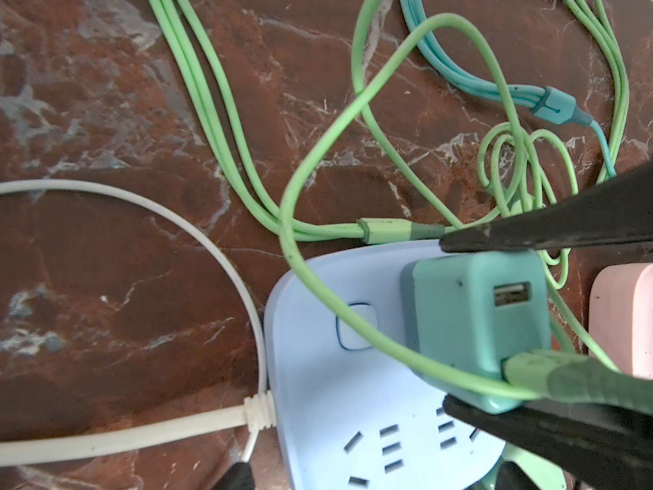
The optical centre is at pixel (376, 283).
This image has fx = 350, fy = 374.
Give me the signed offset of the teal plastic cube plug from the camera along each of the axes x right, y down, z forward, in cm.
(2.4, 0.9, 9.3)
